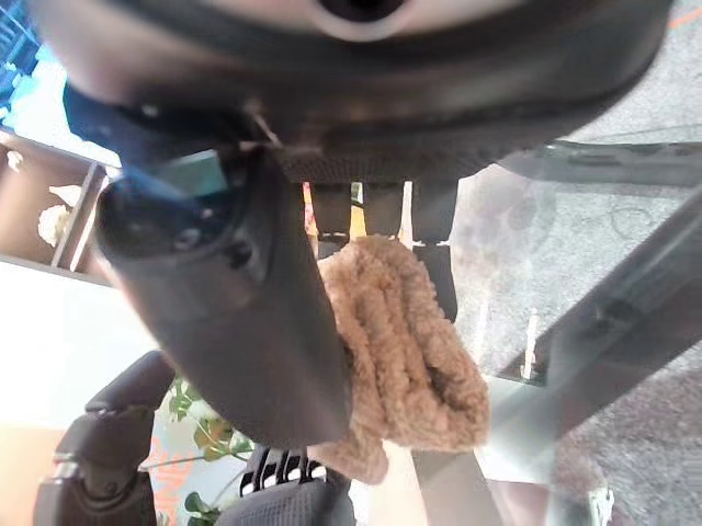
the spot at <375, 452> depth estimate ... 88 millimetres
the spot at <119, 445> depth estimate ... 126 millimetres
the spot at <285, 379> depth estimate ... 67 millimetres
